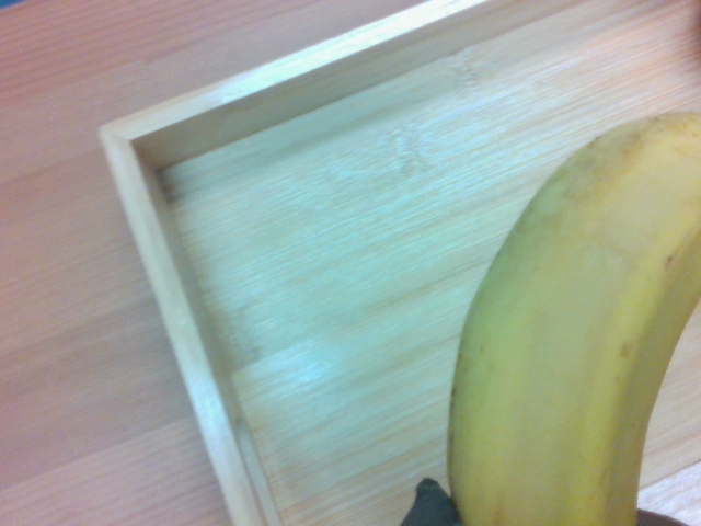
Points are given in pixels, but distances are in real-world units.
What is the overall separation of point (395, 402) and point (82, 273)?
0.11 meters

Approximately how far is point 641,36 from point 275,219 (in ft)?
0.48

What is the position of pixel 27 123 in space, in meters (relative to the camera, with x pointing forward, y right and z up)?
(0.238, -0.115, 0.047)

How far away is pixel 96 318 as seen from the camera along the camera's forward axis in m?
0.22

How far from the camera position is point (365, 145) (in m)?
0.23

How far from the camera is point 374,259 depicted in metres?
0.22

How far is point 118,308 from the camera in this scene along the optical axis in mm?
224

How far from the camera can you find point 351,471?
0.21m

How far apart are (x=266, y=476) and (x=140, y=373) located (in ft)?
0.17

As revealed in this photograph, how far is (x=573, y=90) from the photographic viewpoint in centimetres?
23.5

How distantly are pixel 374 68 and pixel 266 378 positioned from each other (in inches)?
4.30

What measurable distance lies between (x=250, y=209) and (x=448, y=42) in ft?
0.29

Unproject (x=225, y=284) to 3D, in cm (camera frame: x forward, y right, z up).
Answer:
(22.1, -4.2, -0.9)

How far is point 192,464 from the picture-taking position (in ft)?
0.70

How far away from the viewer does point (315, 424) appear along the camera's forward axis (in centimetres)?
21.2

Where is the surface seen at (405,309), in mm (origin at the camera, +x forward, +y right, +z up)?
(220, 18, -18)

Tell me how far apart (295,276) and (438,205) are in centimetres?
5.5

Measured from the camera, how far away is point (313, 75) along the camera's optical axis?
0.21 meters
